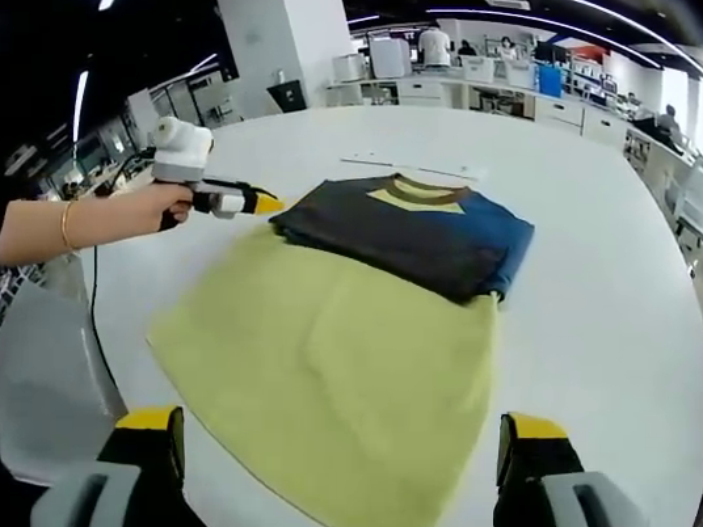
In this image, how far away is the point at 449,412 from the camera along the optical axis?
17.2cm

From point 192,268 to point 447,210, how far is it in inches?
14.88

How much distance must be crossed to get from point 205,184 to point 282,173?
299mm

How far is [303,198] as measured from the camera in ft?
1.437

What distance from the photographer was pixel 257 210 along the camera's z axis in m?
0.342

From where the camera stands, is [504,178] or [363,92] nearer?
[504,178]

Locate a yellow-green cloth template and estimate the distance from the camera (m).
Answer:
(339,382), 0.207 m

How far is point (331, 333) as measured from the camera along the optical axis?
0.244 m

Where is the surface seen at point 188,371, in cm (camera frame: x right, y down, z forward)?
(-16.7, 10.8, 23.0)

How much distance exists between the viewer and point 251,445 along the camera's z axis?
0.171 m

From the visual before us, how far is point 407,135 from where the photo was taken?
0.639 meters

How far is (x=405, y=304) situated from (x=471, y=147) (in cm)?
47.2

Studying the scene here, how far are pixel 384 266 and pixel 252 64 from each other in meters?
3.211

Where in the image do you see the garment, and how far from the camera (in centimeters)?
[411, 231], 33.2 centimeters

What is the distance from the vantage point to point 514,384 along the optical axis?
176mm

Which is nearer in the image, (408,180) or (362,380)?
(362,380)

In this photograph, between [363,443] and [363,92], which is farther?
[363,92]

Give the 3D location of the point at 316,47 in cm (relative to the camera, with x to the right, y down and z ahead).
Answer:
(-32.2, -226.5, 221.4)

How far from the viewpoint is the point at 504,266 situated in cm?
25.3

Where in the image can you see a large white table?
(588, 211)
